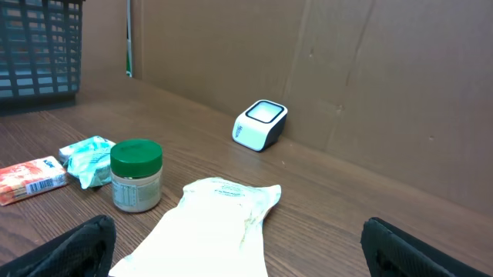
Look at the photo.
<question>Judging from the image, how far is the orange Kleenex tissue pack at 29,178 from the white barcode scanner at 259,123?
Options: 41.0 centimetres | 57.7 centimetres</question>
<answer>41.0 centimetres</answer>
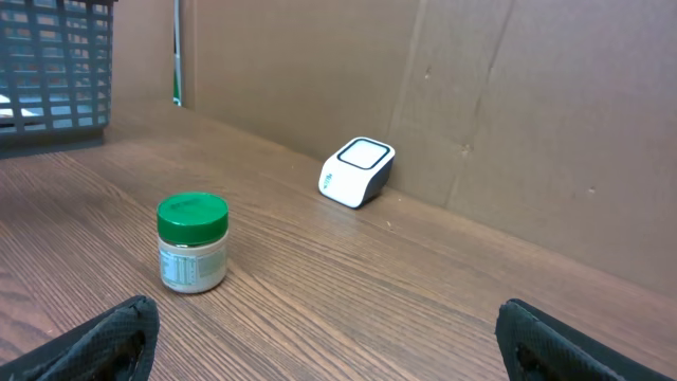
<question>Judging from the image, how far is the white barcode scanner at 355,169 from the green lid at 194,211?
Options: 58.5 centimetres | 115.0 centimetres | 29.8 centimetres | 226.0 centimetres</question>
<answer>29.8 centimetres</answer>
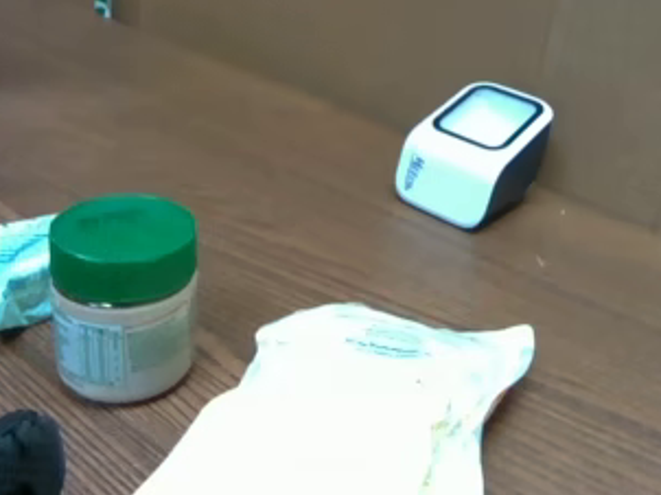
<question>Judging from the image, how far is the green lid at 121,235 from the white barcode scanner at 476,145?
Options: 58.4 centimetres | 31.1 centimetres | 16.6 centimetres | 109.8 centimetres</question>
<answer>31.1 centimetres</answer>
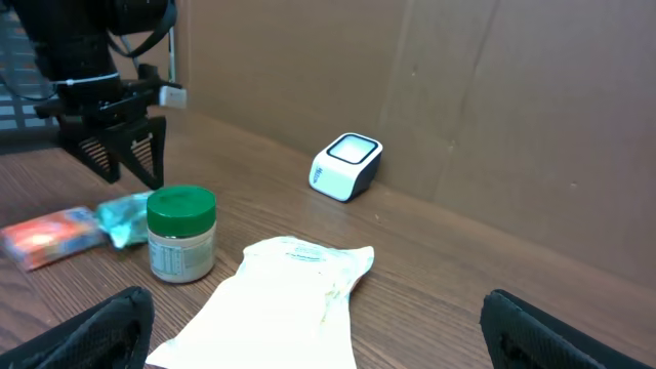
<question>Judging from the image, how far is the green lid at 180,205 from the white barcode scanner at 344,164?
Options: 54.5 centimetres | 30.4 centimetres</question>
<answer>30.4 centimetres</answer>
